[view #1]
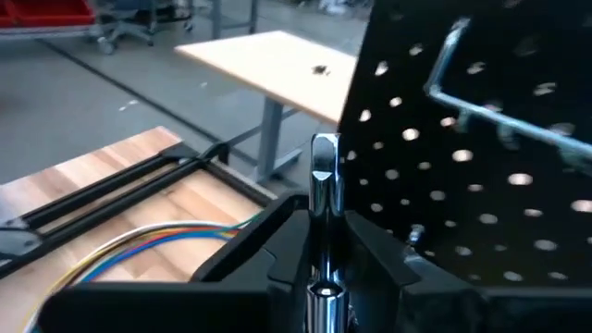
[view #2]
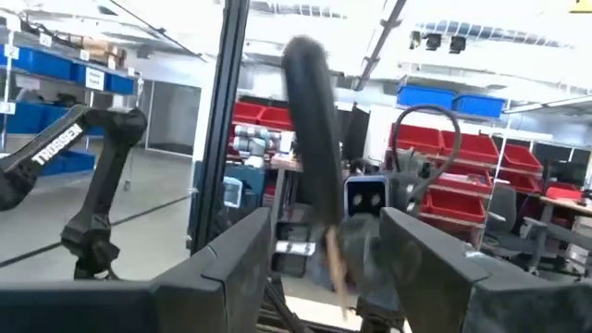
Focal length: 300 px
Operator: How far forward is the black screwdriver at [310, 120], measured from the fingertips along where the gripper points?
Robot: The along-axis distance from the fingertips to the black screwdriver at [310, 120] works out to 7.2 centimeters.
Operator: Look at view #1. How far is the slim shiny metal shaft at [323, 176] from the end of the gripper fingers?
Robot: Measured at the fingertips, my distance to the slim shiny metal shaft at [323, 176] is 2.3 centimeters.
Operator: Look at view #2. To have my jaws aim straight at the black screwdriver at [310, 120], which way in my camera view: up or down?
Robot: Judging by the wrist camera, the tool tip reaches alignment with the black screwdriver at [310, 120] by moving up.
